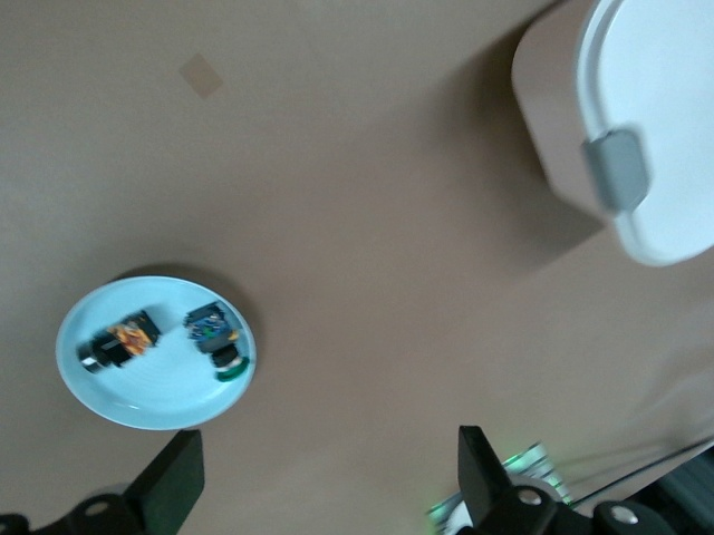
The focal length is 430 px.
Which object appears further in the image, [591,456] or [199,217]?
[591,456]

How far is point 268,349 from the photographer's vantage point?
0.485 metres

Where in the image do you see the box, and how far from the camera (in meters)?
(658, 122), 0.303 meters

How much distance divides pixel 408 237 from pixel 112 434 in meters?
0.401

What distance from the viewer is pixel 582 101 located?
0.951 ft

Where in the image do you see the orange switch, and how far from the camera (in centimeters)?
[117, 340], 41.3 centimeters

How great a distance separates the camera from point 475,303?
520 millimetres

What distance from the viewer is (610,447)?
687 millimetres

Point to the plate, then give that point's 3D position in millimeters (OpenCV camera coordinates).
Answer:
(156,396), at (-226, 138, 477)

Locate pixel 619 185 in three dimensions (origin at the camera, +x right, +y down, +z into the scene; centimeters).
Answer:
(19.1, -6.4, 31.6)

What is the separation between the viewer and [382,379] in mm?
535

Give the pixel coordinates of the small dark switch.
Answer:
(214, 338)

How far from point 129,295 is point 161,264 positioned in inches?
1.77

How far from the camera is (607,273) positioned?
545 millimetres

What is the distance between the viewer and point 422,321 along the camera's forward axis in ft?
1.686

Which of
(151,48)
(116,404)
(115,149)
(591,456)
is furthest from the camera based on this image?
(591,456)

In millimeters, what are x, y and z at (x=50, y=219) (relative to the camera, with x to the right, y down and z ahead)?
(-278, -48, 384)

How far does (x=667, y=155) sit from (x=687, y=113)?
0.099 ft

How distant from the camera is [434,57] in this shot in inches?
15.75

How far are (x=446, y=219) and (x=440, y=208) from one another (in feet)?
0.047

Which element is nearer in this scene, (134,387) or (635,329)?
(134,387)
